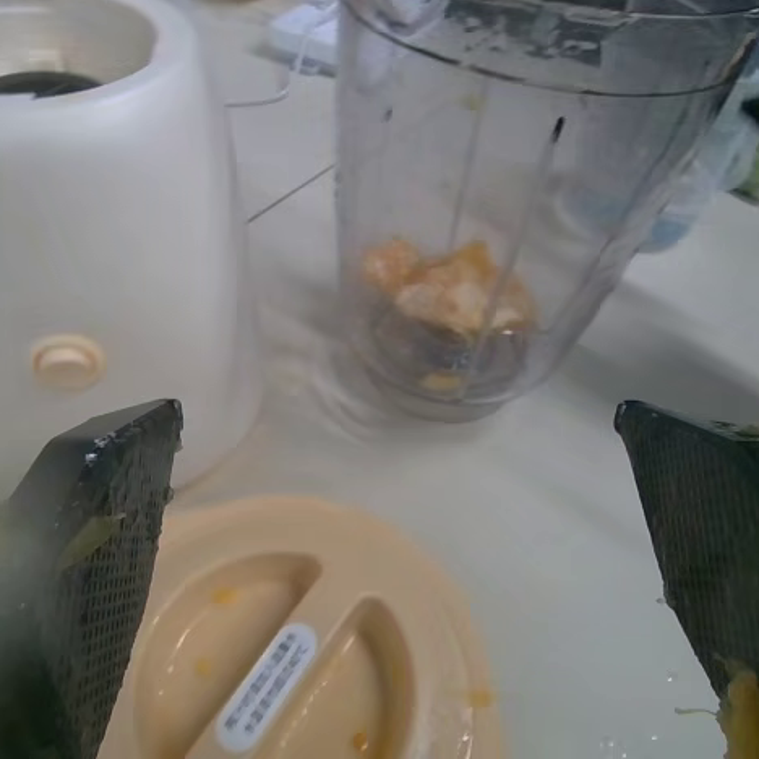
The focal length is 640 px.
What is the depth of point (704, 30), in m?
0.14
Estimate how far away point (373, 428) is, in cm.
27.5
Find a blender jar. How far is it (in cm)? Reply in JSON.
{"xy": [514, 81], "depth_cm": 15.2}
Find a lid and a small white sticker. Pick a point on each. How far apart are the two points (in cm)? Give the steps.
Lid: pixel (302, 633), depth ~ 18.5 cm
Small white sticker: pixel (266, 686), depth ~ 17.3 cm
Difference across the image ~ 1.4 cm
Depth difference = 18.5 - 17.3 = 1.2 cm
Distance = sqrt(difference across the image**2 + depth difference**2) = sqrt(1.4**2 + 1.2**2) = 1.8 cm
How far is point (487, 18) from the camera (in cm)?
14.5
